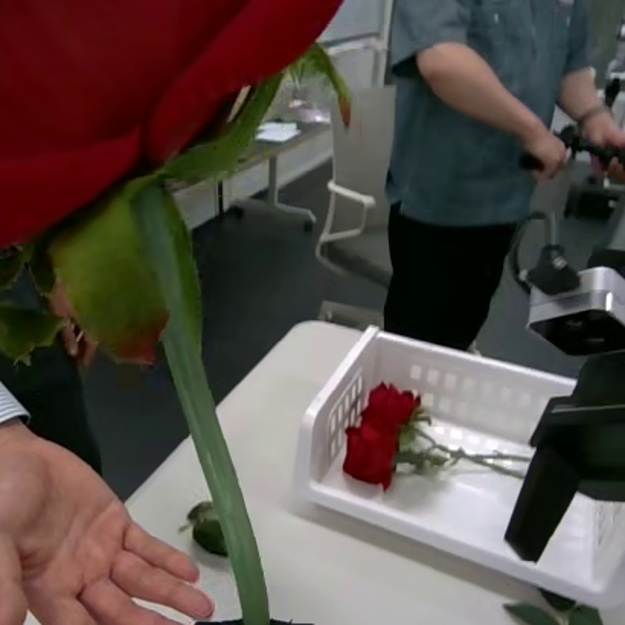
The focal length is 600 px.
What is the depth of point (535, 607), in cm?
61.4
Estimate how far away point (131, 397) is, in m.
2.15
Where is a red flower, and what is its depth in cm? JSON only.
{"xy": [37, 38], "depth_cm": 8.9}
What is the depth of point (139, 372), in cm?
227.5
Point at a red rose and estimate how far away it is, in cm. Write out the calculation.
Pixel: (369, 455)
Edge pixels: (367, 483), (374, 427)
Size in pixels = √((374 - 367)² + (483 - 427)²) = 56 px
Real size ≈ 7.0 cm
Depth = focal length × real size / size in pixels = 600 × 7.0 / 56 = 75.0 cm
